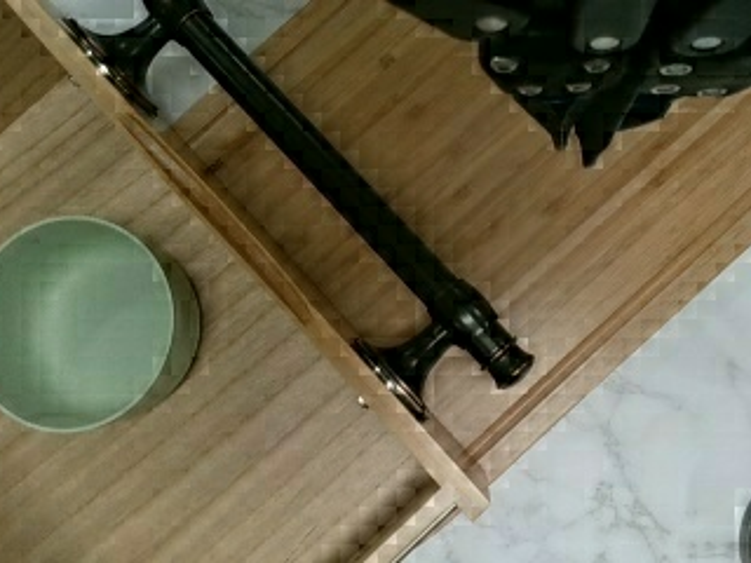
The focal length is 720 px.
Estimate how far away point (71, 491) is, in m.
0.415
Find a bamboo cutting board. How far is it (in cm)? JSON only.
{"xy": [632, 235], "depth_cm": 43.6}
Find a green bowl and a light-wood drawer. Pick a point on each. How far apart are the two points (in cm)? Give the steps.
Green bowl: at (69, 322), depth ≈ 42.0 cm
Light-wood drawer: at (219, 446), depth ≈ 41.6 cm
Offset in the image plane ≈ 11.3 cm
Depth offset = 42.0 - 41.6 = 0.4 cm
Straight-line distance = √(offset in the image plane² + depth offset²) = √(11.3² + 0.4²) = 11.3 cm
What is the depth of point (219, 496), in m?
0.412
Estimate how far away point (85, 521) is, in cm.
41.2
